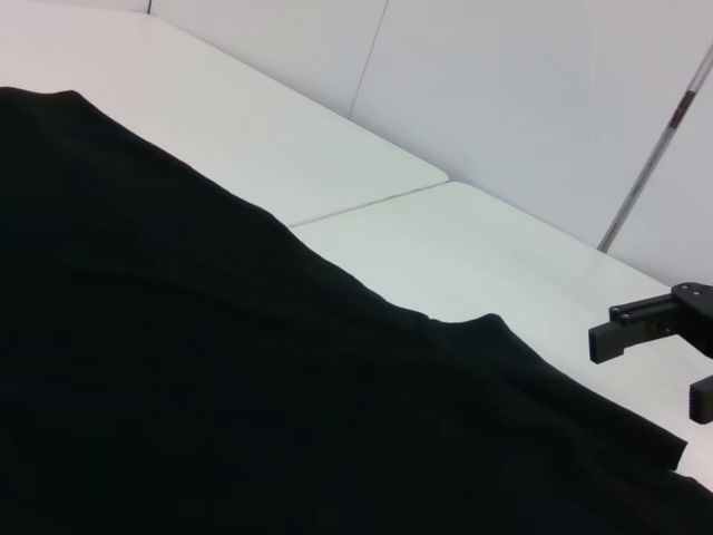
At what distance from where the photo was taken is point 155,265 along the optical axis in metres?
0.446

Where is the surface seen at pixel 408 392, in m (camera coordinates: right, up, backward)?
(0.037, -0.075, -0.420)

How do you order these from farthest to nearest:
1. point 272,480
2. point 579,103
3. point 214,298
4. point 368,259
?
point 579,103, point 368,259, point 214,298, point 272,480

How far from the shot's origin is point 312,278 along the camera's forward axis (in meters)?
0.502

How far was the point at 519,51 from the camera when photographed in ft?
2.627

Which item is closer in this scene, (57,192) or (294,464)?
(294,464)

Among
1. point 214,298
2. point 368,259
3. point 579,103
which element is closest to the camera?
point 214,298

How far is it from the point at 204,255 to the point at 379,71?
51.9cm

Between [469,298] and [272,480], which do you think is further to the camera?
[469,298]

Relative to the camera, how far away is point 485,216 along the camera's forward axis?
0.784m

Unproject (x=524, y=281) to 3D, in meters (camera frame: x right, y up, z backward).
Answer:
(0.169, -0.009, -0.657)

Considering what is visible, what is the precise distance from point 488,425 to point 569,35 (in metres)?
0.527

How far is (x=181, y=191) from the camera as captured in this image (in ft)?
1.800

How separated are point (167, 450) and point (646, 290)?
1.964ft

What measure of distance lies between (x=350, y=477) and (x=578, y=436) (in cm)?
17.2

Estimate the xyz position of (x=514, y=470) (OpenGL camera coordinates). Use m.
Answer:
(0.094, -0.114, -0.389)

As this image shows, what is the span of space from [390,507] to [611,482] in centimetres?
15.7

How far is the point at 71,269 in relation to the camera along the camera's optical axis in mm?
414

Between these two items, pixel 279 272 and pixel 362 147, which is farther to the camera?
pixel 362 147

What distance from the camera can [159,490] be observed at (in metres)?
0.299

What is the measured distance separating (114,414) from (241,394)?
6.9cm

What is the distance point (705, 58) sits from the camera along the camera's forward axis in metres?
0.706

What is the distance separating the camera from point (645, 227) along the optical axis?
0.784 metres
